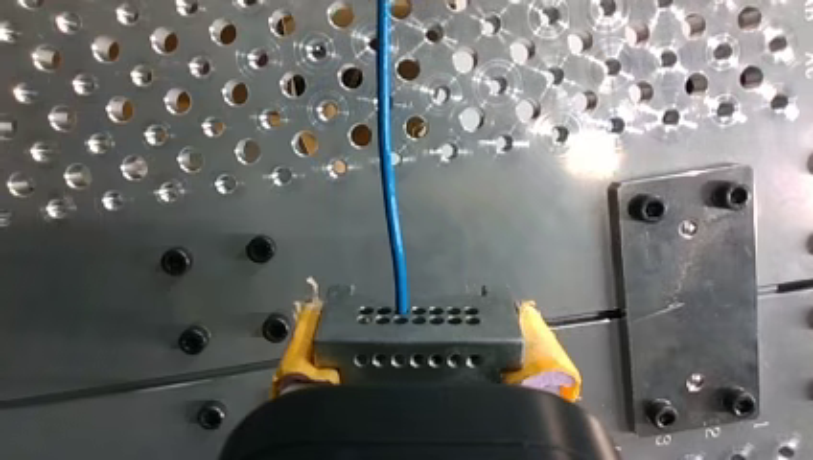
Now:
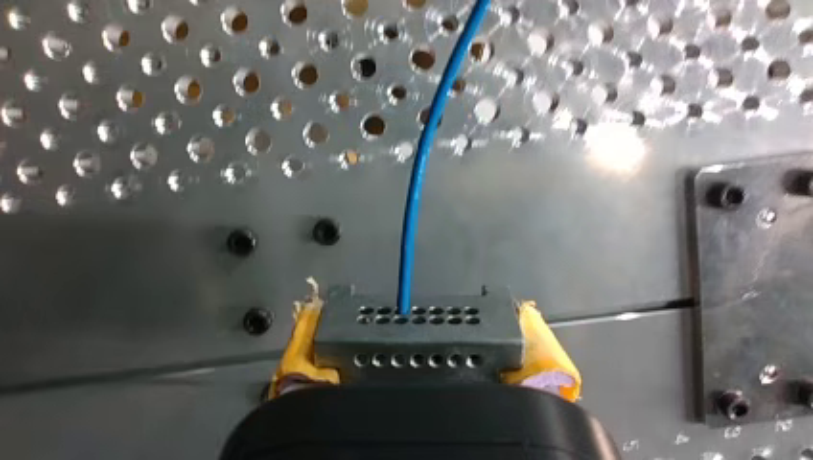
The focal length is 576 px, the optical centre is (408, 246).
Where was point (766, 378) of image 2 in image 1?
[692, 386]
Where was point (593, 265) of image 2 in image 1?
[523, 278]
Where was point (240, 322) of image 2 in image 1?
[177, 342]
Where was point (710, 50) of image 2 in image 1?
[627, 70]
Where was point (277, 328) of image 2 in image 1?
[213, 346]
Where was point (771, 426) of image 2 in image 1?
[701, 433]
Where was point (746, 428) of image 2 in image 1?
[676, 436]
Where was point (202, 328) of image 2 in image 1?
[139, 347]
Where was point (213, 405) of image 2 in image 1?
[152, 423]
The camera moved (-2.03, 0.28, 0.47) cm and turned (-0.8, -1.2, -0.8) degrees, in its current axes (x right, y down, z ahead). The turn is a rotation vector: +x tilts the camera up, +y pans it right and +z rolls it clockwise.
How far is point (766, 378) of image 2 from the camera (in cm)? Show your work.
In image 1: (692, 386)
Lens distortion: small
Without the rotation = (692, 386) rotated by (0.8, 1.2, 0.8) degrees = (704, 383)
Parallax in x = 704 - 766 = -62 px
Pixels from centre = 704 - 408 = 296 px
Depth = (focal length × move right - pixels from centre × move ahead) / parallax = (576 × (-2.03) - 296 × 0.47) / (-62) = (-1169.28 - 139.12) / (-62) = -1308.4 / (-62) = 21.1 cm
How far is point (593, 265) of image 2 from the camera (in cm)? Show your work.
In image 1: (523, 278)
Lens distortion: small
Without the rotation = (523, 278) rotated by (0.8, 1.2, 0.8) degrees = (535, 272)
Parallax in x = 535 - 593 = -58 px
Pixels from centre = 535 - 408 = 127 px
Depth = (focal length × move right - pixels from centre × move ahead) / parallax = (576 × (-2.03) - 127 × 0.47) / (-58) = (-1169.28 - 59.69) / (-58) = -1228.97 / (-58) = 21.2 cm
